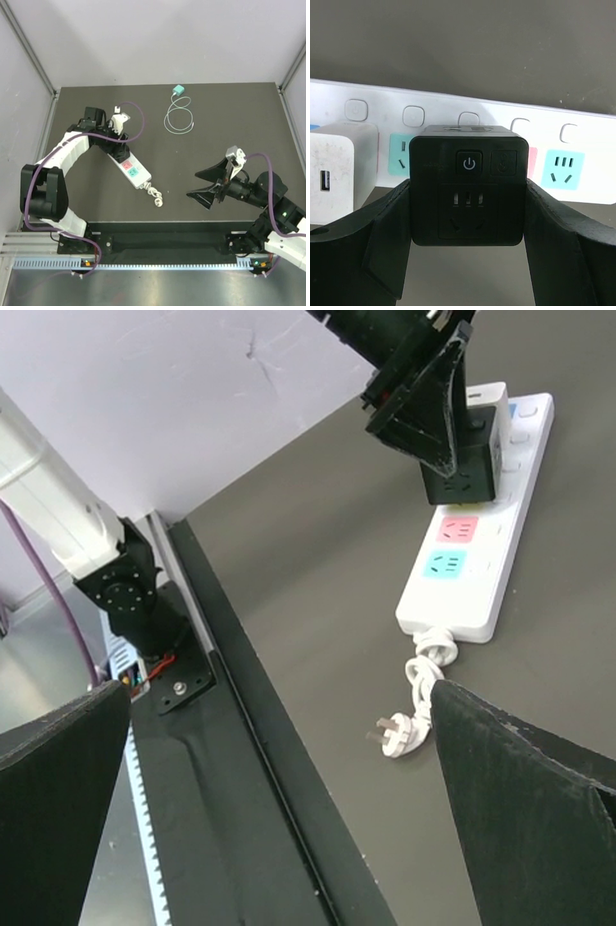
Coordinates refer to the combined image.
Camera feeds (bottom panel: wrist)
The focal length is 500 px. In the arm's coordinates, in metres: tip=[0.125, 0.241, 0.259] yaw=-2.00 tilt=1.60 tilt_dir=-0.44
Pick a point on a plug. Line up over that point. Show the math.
Plug: at (470, 450)
Spot straight below the gripper: (445, 890)
Offset right in the picture ≈ 0.101 m
Offset up in the picture ≈ 0.296 m
Picture right, in the arm's axes = (cos(yaw), sin(yaw)) = (cos(-2.00), sin(-2.00)) = (-0.416, -0.909)
Picture up, in the arm's axes = (-sin(yaw), cos(yaw)) = (0.909, -0.416)
Move = offset right × picture right + offset up × picture up = 0.101 × (-0.416, -0.909) + 0.296 × (0.909, -0.416) = (0.227, -0.215) m
New position = tip + move = (0.125, 0.241) + (0.227, -0.215) = (0.352, 0.026) m
Distance to move = √(0.227² + (-0.215)²) = 0.313 m
Lined up already (within 0.02 m)? 0.313 ≥ 0.02, so no
